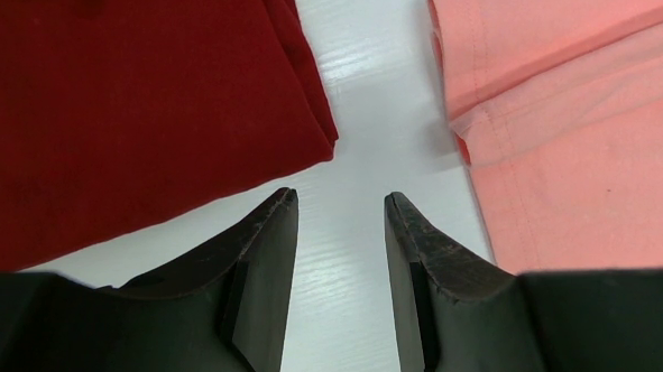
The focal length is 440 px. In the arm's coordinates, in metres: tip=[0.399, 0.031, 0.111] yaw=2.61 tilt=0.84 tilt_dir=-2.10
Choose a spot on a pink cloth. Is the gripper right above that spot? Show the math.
Pink cloth: pixel (578, 58)
Where the gripper would land: (349, 169)
Offset right in the image ≈ 0.121 m
Offset up in the image ≈ 0.058 m
Image right, in the arm's axes = (cos(yaw), sin(yaw)) = (cos(2.61), sin(2.61)) = (-0.862, 0.507)
Image up, in the arm's axes = (-sin(yaw), cos(yaw)) = (-0.507, -0.862)
Move = offset right × image right + offset up × image up = 0.121 × (-0.862, 0.507) + 0.058 × (-0.507, -0.862) = (-0.134, 0.011) m
Goal = tip + move = (0.399, 0.031) + (-0.134, 0.011) = (0.265, 0.042) m
Distance to move = √((-0.134)² + 0.011²) = 0.134 m
Lined up (within 0.02 m)? 0.134 ≥ 0.02, so no
